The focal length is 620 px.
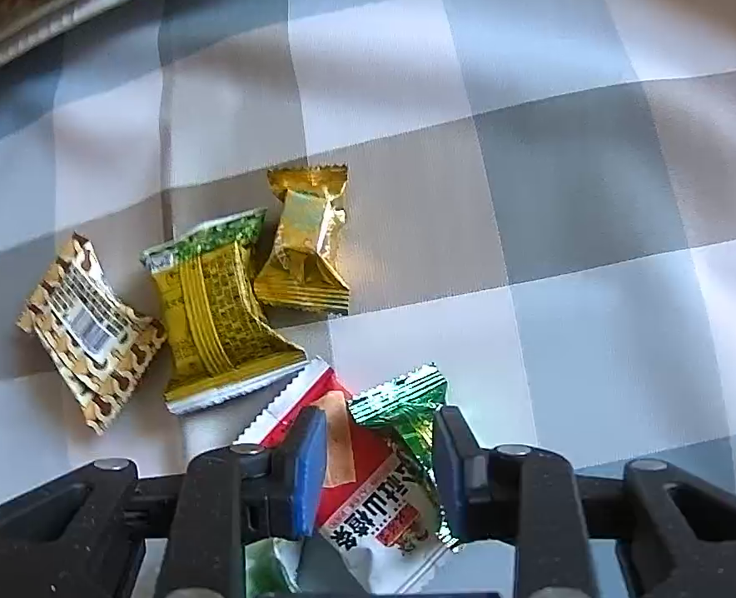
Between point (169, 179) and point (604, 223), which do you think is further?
point (169, 179)

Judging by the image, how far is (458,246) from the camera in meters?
0.21

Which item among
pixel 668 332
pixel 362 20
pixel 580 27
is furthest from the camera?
pixel 362 20

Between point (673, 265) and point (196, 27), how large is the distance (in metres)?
0.23

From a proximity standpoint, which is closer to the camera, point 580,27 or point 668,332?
point 668,332

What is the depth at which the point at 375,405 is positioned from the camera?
19.4cm

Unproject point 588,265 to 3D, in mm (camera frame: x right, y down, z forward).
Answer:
(75, -11, 202)

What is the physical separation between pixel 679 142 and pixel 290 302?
152mm

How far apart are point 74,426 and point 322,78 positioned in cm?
18.1

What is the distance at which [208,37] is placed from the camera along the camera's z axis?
25.9cm

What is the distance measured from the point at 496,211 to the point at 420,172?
0.03 metres

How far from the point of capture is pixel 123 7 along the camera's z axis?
0.912 ft

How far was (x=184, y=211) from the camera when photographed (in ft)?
0.80

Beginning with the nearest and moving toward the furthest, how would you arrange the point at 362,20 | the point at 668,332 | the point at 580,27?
1. the point at 668,332
2. the point at 580,27
3. the point at 362,20

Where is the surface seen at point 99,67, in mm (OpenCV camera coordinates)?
(-134, -114, 274)

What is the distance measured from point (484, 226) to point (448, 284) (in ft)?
0.08

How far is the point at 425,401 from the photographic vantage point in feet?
0.64

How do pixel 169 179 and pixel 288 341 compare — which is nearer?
pixel 288 341

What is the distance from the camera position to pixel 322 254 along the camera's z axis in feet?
0.69

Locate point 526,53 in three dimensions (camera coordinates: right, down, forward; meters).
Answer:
(0.061, -0.094, 0.220)

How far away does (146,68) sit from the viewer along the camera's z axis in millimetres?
265

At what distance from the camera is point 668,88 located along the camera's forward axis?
8.02 inches

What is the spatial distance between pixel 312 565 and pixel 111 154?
0.640 feet
